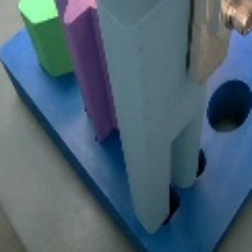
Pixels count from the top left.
* **range to the spot at <108, 17>:** 11.8cm
* **camera-to-green peg seen at <46, 21> distance:** 24.9cm
* **farther item, the spot at <9, 244> vs the spot at <190, 21>:** the spot at <9, 244>
* **the spot at <215, 207> depth estimate:** 22.9cm
* **the spot at <46, 5> distance from the green peg seen at <46, 21>:** 1.2cm
* **the spot at <46, 5> camera depth:** 25.4cm
* **camera-to-spot at <30, 50> distance:** 30.6cm
